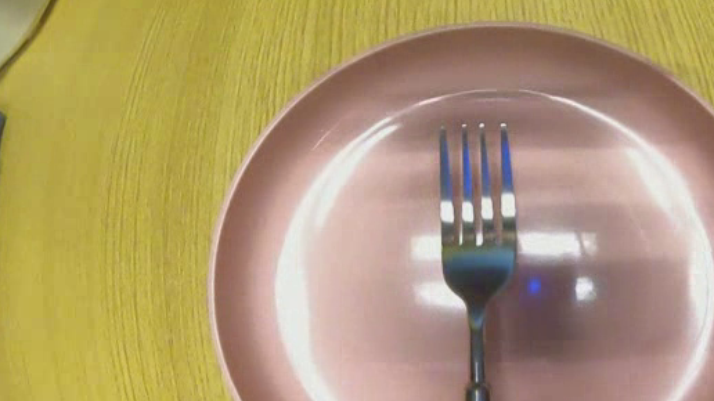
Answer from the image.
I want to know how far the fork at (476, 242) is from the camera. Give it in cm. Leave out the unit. 14.1
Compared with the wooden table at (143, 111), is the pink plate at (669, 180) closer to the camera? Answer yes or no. yes
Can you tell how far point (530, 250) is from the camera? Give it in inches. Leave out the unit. 5.6
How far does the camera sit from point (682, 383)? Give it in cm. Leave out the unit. 11.3
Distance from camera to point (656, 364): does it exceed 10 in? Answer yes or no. no
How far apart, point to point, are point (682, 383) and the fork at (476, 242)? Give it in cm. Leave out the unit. 9.7
